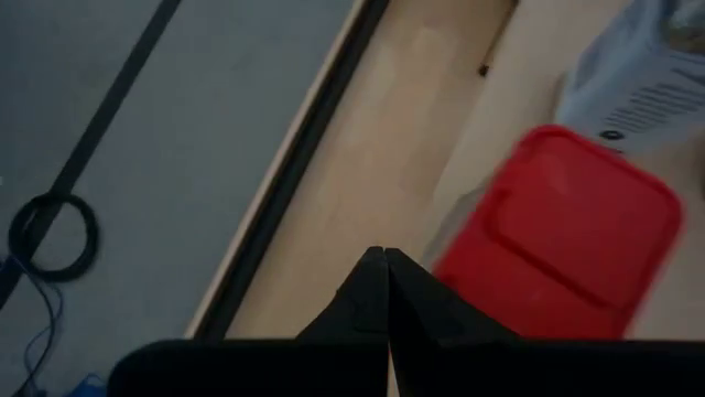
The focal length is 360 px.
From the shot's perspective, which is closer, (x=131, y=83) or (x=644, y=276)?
(x=644, y=276)

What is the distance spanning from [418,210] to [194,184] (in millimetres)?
999

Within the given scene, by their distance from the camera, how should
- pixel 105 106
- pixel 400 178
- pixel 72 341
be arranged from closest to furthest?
pixel 400 178 < pixel 72 341 < pixel 105 106

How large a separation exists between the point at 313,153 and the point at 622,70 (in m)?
0.253

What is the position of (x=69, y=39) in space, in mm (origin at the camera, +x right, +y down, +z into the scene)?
(-1050, -599, 1297)

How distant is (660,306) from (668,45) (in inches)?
4.62

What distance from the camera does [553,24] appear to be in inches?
7.63

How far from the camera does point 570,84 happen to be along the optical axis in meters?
0.167

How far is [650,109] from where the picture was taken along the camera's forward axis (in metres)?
0.135

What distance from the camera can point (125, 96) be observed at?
1228 mm

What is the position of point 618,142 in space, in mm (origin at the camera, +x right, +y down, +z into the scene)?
(122, -28, 164)

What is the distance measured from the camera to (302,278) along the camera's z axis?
0.317 m

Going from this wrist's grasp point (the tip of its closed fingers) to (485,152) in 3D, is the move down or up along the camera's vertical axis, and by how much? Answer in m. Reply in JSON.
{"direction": "up", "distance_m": 0.045}

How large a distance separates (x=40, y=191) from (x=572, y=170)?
5.078ft

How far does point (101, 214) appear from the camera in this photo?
3.746 feet

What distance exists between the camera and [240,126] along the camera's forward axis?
1.172 m

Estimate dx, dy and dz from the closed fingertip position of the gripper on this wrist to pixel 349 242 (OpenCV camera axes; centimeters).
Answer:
(-1.5, 1.6, 21.1)

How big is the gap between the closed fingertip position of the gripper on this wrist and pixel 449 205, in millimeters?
82

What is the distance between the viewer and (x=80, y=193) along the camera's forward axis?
1.162 meters

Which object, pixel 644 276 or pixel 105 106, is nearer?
pixel 644 276

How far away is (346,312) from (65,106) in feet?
5.227

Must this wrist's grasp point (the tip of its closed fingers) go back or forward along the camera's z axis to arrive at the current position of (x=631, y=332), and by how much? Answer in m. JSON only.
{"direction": "forward", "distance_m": 0.049}

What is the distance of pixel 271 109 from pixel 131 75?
0.534 metres

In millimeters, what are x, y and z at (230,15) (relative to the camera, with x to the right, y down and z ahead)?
(-447, -668, 1270)

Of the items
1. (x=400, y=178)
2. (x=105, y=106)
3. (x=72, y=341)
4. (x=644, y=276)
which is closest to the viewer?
(x=644, y=276)

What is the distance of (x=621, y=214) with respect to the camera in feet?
0.321
